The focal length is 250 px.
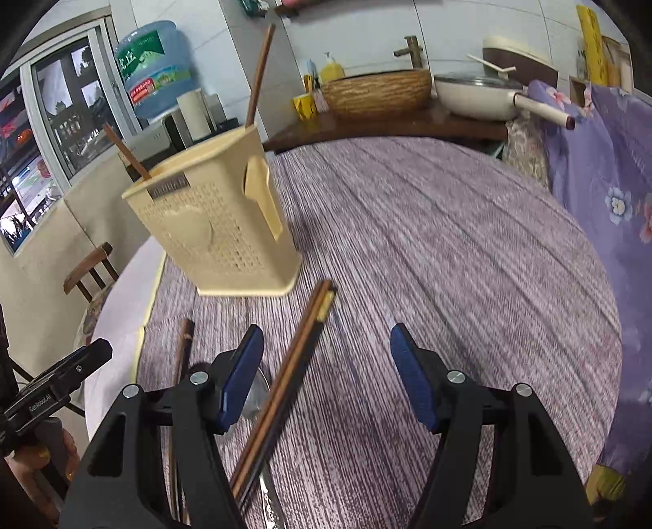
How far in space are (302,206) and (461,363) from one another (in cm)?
29.7

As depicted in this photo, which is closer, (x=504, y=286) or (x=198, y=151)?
(x=504, y=286)

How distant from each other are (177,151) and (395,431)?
0.879 metres

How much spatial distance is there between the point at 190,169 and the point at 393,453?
24.0 cm

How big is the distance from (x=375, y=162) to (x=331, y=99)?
42.2cm

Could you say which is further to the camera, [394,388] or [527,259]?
[527,259]

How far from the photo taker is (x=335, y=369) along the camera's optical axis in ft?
0.595

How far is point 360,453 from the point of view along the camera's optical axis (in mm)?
130

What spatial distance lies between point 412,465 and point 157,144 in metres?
0.963

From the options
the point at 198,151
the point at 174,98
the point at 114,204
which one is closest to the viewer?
the point at 198,151

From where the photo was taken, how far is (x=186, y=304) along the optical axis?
277 mm

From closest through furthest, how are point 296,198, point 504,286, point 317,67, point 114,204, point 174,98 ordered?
point 504,286 < point 296,198 < point 174,98 < point 114,204 < point 317,67

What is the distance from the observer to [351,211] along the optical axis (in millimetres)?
322

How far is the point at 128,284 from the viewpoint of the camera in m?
0.355

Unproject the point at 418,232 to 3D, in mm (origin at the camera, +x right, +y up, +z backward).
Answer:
(104, 34, -265)

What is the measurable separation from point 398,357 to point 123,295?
17.91 inches

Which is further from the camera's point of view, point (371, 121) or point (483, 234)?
point (371, 121)

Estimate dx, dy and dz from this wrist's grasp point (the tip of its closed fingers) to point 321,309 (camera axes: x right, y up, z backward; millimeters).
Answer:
(-4, -4, -90)

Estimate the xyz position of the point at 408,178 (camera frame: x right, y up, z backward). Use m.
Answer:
(0.127, 0.131, -0.357)

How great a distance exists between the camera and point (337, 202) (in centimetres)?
34.5

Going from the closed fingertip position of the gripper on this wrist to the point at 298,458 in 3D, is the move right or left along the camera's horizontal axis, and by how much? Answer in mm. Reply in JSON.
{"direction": "left", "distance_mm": 20}

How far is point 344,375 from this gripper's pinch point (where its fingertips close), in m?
0.068

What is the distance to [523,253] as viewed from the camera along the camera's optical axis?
20.3 centimetres

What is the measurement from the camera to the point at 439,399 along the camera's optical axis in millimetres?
65

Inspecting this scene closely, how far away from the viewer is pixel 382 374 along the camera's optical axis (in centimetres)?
16.9

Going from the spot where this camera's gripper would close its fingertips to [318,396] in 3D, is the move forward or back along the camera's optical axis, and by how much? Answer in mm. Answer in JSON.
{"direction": "forward", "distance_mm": 39}

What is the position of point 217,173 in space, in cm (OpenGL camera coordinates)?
(-7.4, 6.2, -15.3)
